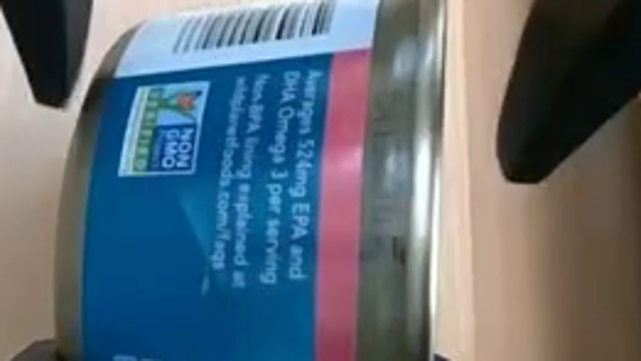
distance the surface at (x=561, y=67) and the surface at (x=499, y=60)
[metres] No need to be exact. Approx. 0.16 m.
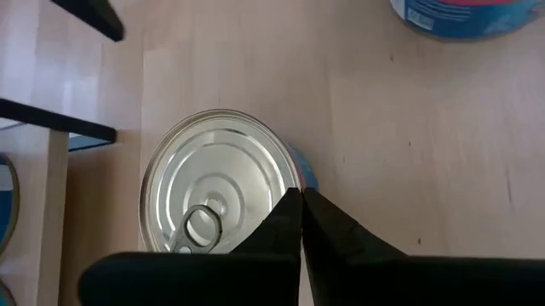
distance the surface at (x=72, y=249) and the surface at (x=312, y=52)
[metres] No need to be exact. Approx. 0.23 m.
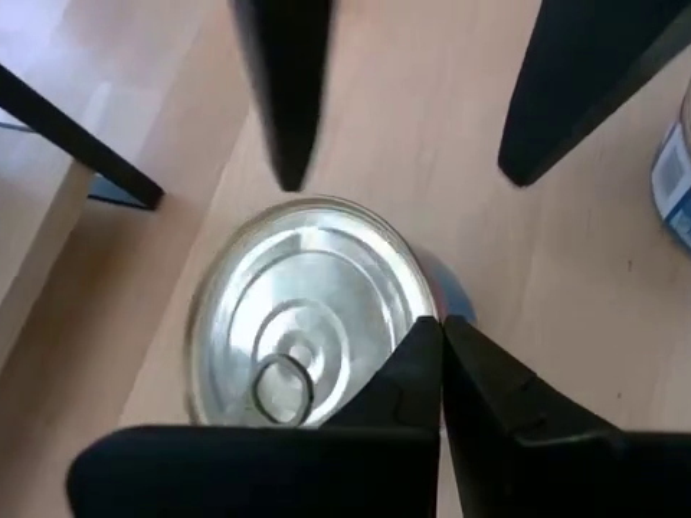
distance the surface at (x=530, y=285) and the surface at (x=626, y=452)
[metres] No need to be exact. Approx. 0.14 m.
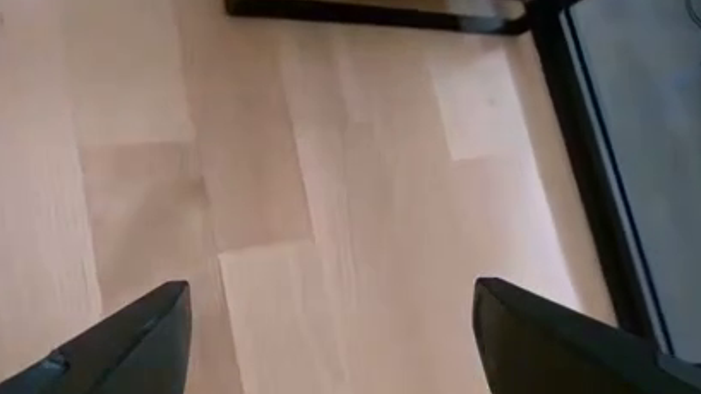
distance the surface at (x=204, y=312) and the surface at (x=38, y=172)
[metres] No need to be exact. Approx. 0.08 m.
